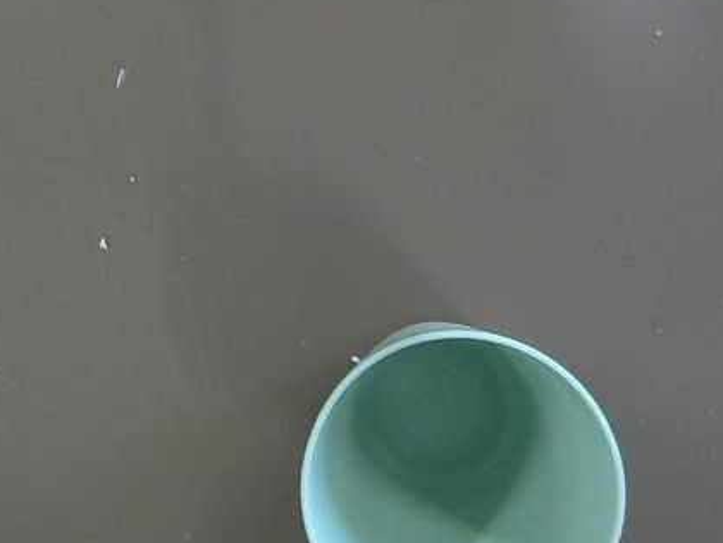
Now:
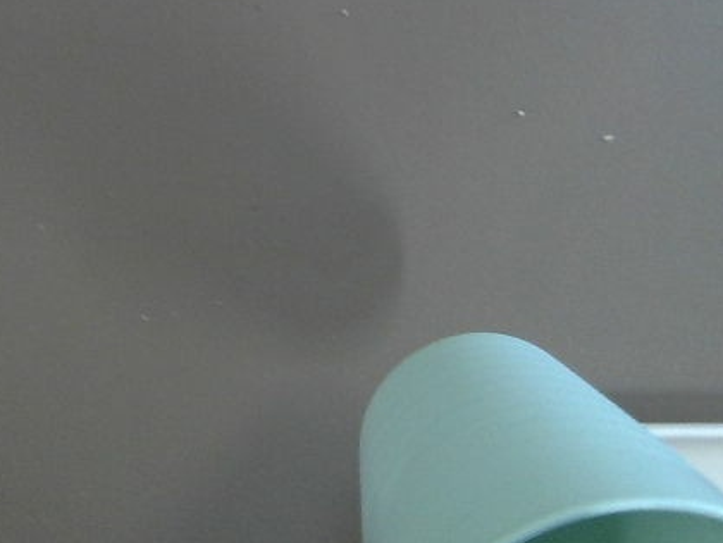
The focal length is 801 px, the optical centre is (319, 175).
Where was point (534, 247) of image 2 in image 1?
out of view
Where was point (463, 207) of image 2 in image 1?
out of view
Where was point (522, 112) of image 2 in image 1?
out of view
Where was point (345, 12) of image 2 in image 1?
out of view
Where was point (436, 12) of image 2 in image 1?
out of view
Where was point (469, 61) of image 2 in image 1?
out of view
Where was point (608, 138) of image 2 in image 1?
out of view
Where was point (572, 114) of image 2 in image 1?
out of view
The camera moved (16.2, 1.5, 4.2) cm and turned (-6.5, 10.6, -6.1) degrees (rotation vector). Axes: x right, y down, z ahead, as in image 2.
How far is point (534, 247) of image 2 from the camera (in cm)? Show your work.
Same point in image 1: out of view, so can't triangulate
Estimated depth ~ 27.1 cm
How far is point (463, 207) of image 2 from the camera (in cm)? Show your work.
Same point in image 1: out of view, so can't triangulate
Estimated depth ~ 26.8 cm
